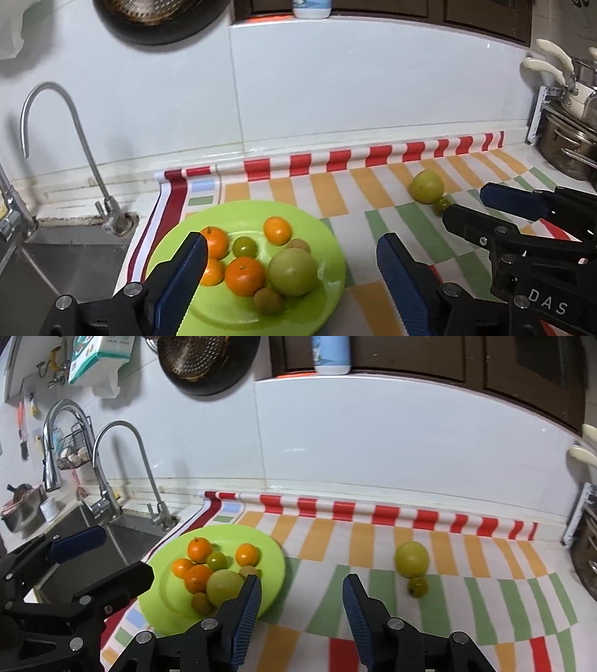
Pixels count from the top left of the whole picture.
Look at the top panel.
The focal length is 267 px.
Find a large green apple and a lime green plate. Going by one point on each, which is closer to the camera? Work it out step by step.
Large green apple: pixel (292, 271), depth ≈ 23.5 cm
Lime green plate: pixel (252, 331), depth ≈ 20.9 cm
Comparison: 20.9 < 23.5
Answer: lime green plate
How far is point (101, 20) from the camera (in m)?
0.269
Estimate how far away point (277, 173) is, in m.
0.444
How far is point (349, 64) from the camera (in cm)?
38.9
